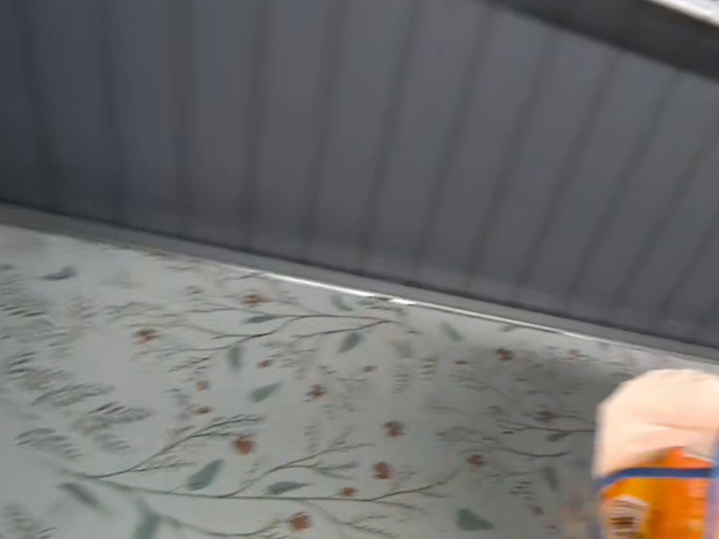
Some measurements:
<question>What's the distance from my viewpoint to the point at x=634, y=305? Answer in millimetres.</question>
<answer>708 millimetres</answer>
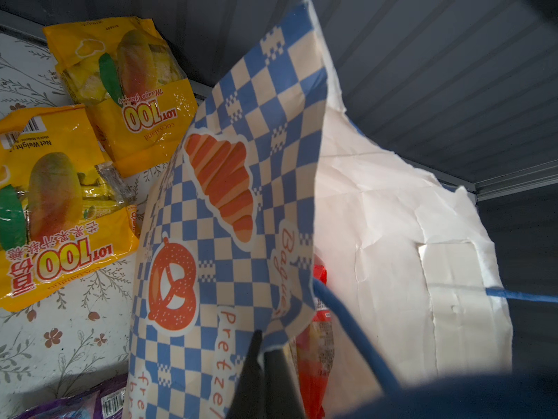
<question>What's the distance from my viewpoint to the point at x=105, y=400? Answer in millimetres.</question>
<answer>228 millimetres</answer>
